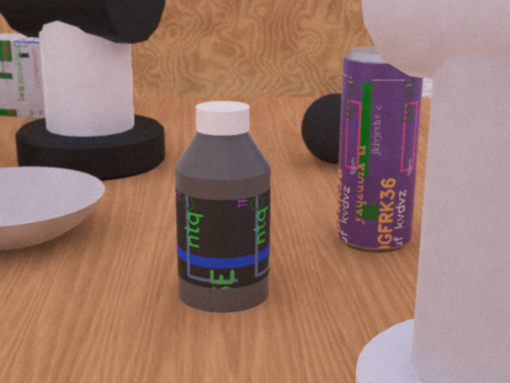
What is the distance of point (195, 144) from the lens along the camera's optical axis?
1.414ft

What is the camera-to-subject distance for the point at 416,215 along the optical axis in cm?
60.3

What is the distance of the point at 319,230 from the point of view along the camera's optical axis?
571 mm

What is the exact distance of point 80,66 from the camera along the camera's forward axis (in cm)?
67.6

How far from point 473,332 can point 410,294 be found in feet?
0.60

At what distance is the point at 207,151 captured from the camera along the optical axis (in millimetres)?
424

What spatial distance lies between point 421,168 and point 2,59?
0.51 meters

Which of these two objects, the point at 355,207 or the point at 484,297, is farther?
the point at 355,207

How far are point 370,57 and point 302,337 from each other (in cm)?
18.6

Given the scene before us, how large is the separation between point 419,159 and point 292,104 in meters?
0.29

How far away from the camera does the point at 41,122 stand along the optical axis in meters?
0.75

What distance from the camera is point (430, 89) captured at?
4646 mm

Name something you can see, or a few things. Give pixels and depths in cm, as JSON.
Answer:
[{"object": "bottle", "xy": [223, 213], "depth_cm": 42.4}]

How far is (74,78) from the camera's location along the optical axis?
2.229 ft

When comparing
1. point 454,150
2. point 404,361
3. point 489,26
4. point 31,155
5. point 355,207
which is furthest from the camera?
point 31,155

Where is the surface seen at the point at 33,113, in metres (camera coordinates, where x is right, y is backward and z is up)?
(-0.264, -0.925, 0.093)

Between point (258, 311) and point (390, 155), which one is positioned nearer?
point (258, 311)

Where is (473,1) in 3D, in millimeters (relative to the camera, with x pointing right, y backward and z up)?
(69, -246, 60)
